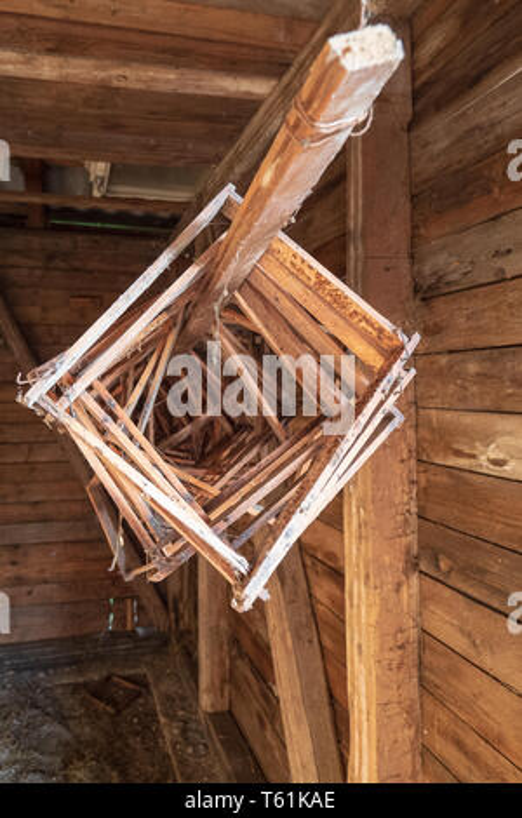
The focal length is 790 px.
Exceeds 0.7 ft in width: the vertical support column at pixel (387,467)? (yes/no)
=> No
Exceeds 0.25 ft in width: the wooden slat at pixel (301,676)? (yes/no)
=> Yes
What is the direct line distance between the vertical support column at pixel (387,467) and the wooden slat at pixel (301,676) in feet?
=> A string stretched from the vertical support column at pixel (387,467) to the wooden slat at pixel (301,676) would measure 2.7 ft.
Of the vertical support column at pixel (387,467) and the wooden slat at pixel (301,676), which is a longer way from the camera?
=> Out of the vertical support column at pixel (387,467) and the wooden slat at pixel (301,676), the one further from the camera is the wooden slat.
